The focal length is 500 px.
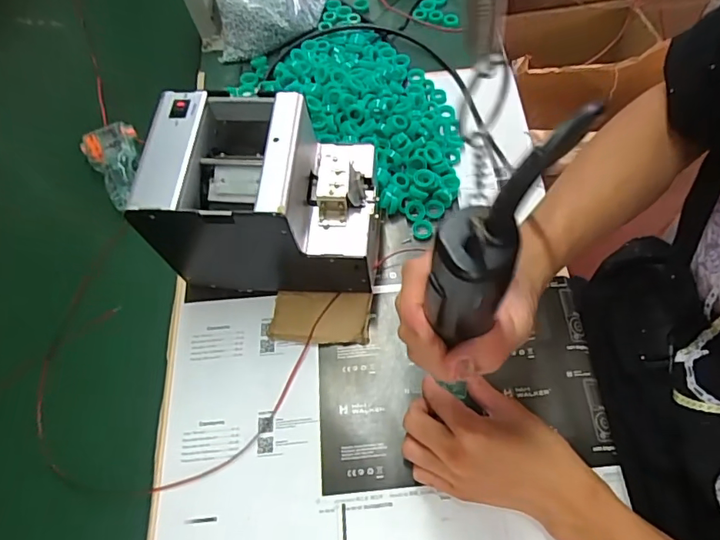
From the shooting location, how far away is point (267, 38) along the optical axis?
651mm

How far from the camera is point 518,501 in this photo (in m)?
0.38

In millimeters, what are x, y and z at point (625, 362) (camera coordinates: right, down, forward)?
(260, 91, 477)

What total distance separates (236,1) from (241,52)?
61mm

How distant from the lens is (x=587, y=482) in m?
0.36

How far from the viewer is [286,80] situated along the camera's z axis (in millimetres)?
603

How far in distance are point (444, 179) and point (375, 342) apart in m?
0.20

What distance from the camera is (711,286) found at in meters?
0.36

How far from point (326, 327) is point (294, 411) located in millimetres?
83

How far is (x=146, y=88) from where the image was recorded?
2.973ft

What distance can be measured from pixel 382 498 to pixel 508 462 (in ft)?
0.38

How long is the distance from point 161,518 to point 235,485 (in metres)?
0.06

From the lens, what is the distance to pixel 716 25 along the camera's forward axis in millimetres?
350

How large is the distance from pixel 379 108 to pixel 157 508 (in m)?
0.46

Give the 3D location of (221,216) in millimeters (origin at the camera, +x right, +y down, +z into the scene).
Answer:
(-104, -41, 390)

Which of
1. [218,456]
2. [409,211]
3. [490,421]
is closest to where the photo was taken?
[490,421]

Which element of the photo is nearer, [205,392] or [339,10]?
[205,392]

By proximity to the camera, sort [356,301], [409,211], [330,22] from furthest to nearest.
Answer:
[330,22] → [409,211] → [356,301]

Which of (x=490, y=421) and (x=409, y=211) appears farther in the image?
(x=409, y=211)

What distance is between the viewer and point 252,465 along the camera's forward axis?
0.44 meters

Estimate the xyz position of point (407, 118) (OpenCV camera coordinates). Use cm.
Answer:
(5.5, -17.5, 57.7)

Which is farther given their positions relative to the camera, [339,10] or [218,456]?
[339,10]

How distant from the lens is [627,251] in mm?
570
